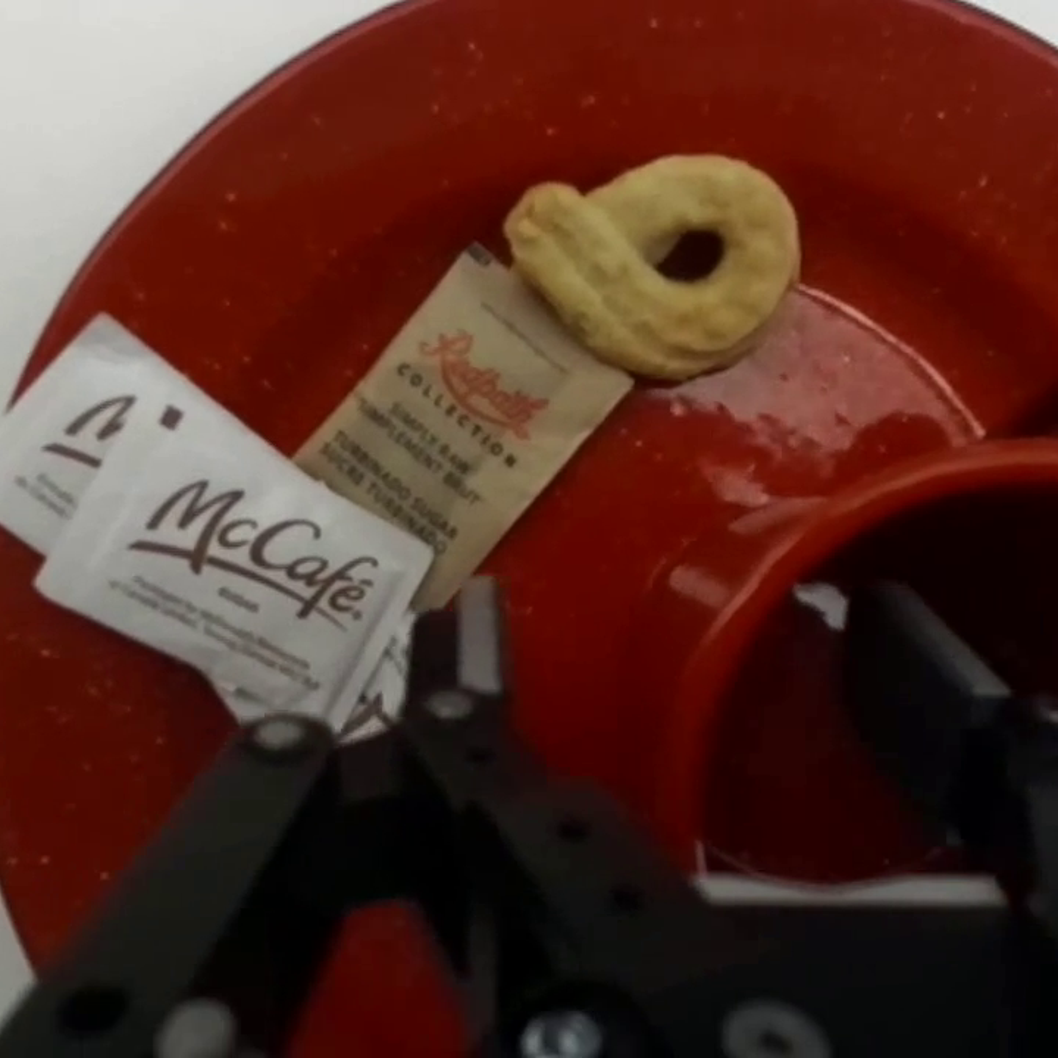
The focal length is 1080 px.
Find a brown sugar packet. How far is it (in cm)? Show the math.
Pixel: (485, 394)
Opposite edges: (380, 514), (551, 314)
Apparent size = √((551 - 380)² + (514 - 314)²) = 263 px
Physical size ≈ 5.3 cm
Depth = focal length × physical size / apparent size = 1080 × 5.3 / 263 = 21.8 cm
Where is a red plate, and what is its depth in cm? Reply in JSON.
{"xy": [1035, 252], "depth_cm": 20.2}
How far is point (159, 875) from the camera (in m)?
0.094
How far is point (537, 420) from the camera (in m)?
0.219
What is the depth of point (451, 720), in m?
0.121
